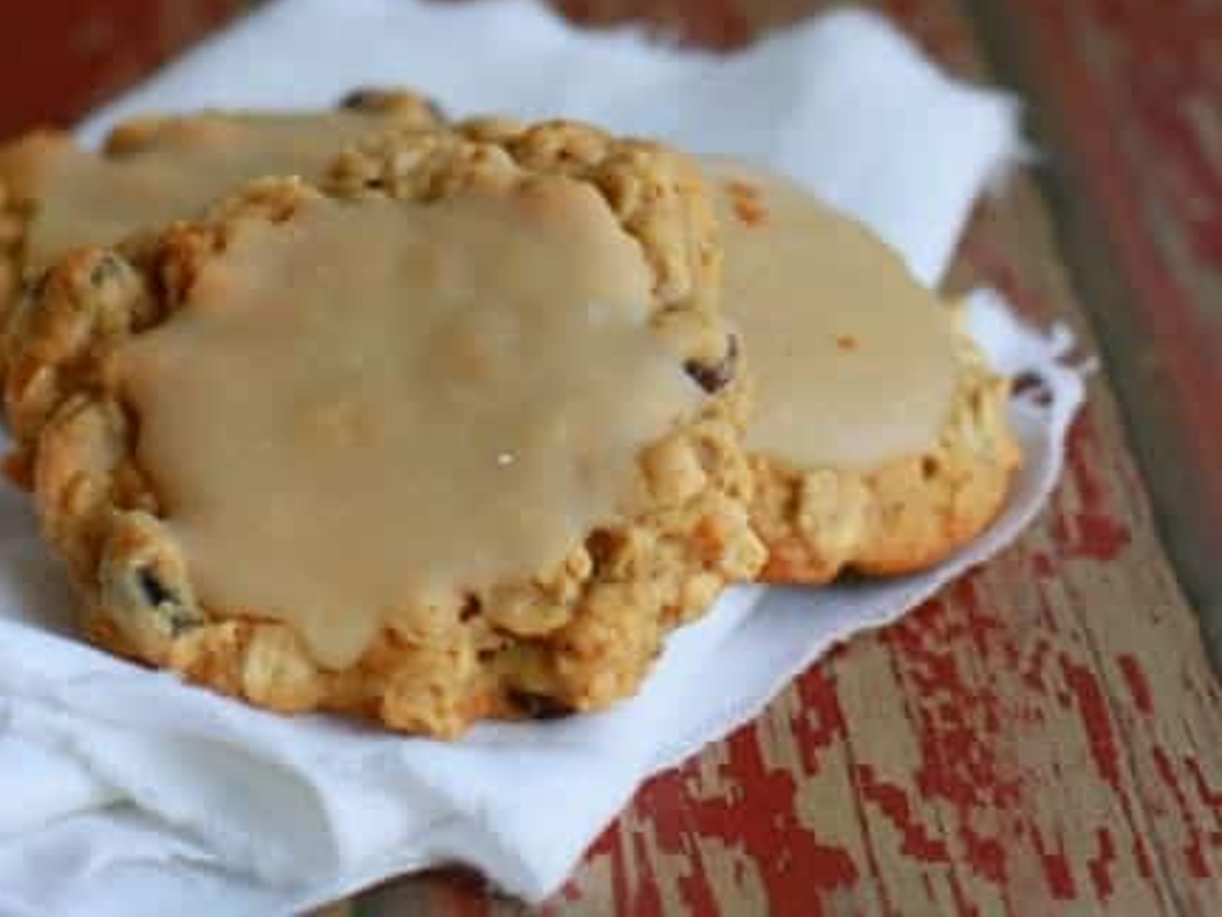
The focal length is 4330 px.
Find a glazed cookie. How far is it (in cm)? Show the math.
Pixel: (397, 431)
Endpoints: (12, 471), (736, 391)
Span in pixels = sqrt((736 - 12)^2 + (471 - 391)^2) = 728 px
Actual span: about 8.0 cm
Depth = focal length * actual span / span in pixels = 4330 * 8.0 / 728 = 47.6 cm
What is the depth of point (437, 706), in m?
0.462
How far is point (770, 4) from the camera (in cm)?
68.8
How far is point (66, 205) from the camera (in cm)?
53.9
